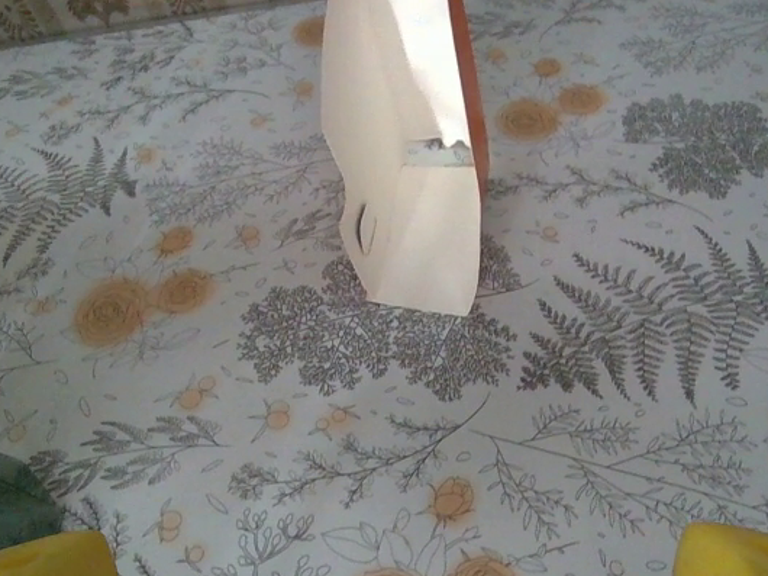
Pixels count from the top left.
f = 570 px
[request] In gripper-forward terms, how far away is the standing filter pack at pixel (406, 166) from the tips? In cm, please. Answer in JSON.
[reply] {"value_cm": 18.2}
[request] The standing filter pack at pixel (406, 166): how far above or below the gripper axis, as the wrist camera sees it? In cm, please. Answer in JSON. Positive means up.
[reply] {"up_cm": 3.6}
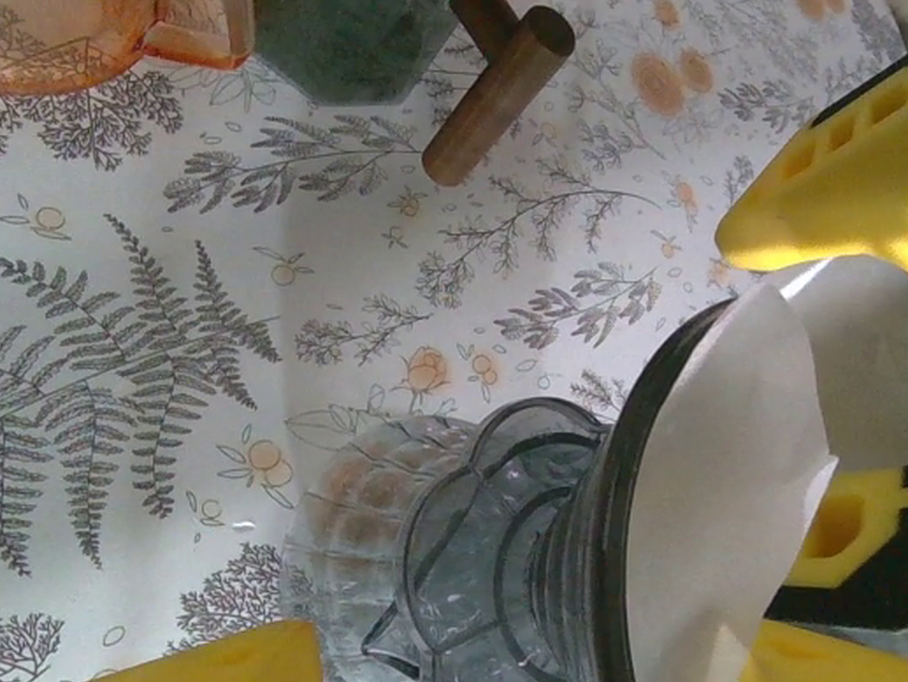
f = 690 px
[request] In gripper-forward terms, how far away is the orange dripper at pixel (57, 29) from the tips? In cm, please. Answer in JSON.
[reply] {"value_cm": 18.6}
[request] The orange dripper at pixel (57, 29): how far above or below the gripper axis, as the wrist camera sees it? In cm, please. Answer in JSON. Positive means up.
[reply] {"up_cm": 8.4}
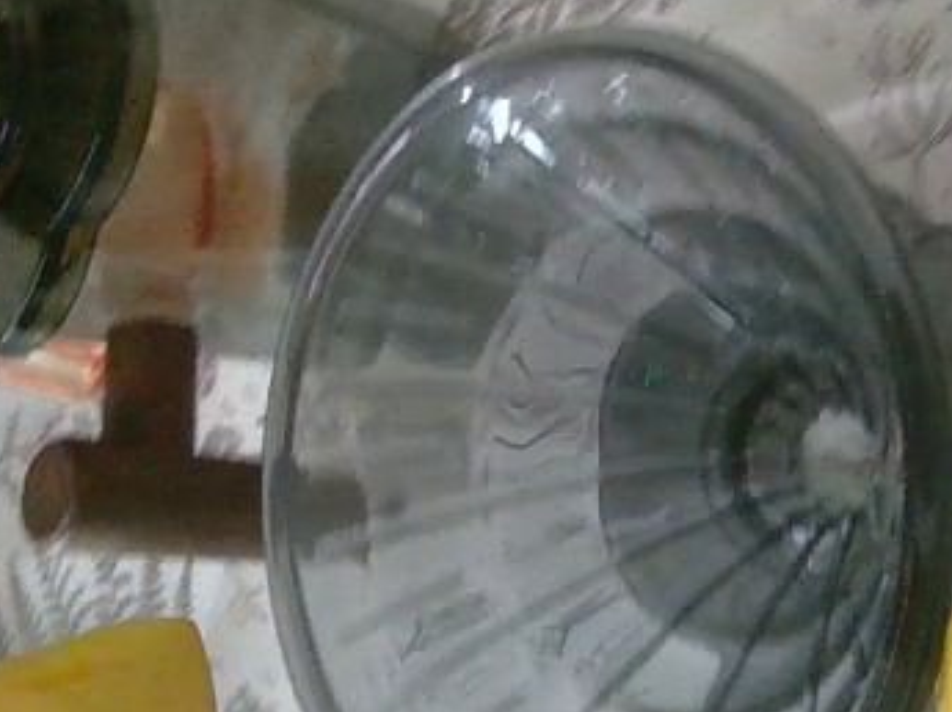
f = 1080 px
[request] In gripper-forward terms, how far away is the smoky grey dripper from the tips? In cm, please. Answer in JSON.
[reply] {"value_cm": 6.9}
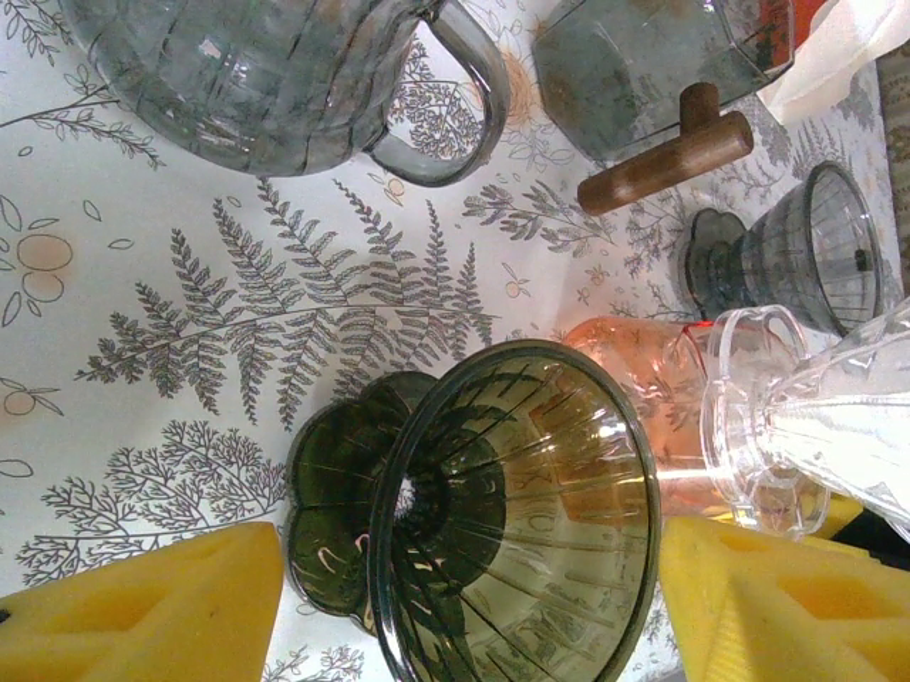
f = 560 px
[request] In gripper-forward terms, how far away is the green dripper from the tips? In cm, please. Answer in JSON.
[reply] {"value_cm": 8.8}
